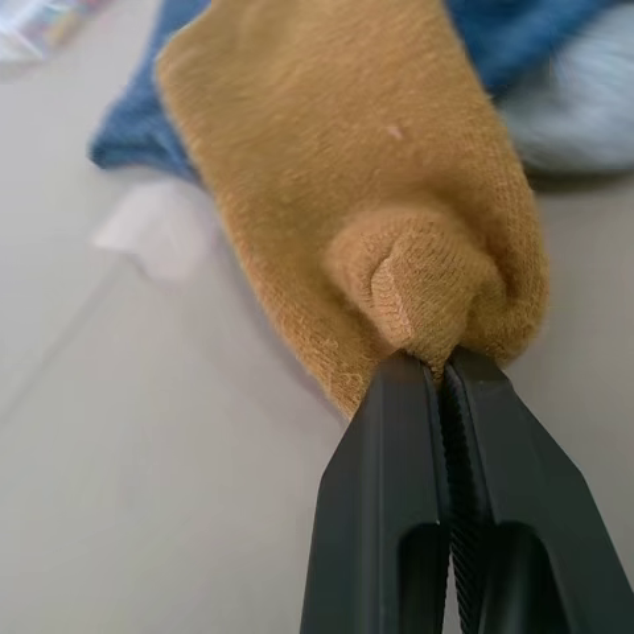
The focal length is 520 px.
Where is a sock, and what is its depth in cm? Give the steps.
Pixel: (344, 132)
Edges: (232, 241), (495, 115)
Size in pixels = sqrt((495 - 232)^2 + (241 - 115)^2) = 292 px
Physical size ≈ 6.5 cm
Depth = focal length * physical size / size in pixels = 520 * 6.5 / 292 = 11.6 cm
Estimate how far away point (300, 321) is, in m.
0.108
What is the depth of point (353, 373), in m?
0.100
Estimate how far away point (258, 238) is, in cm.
12.0
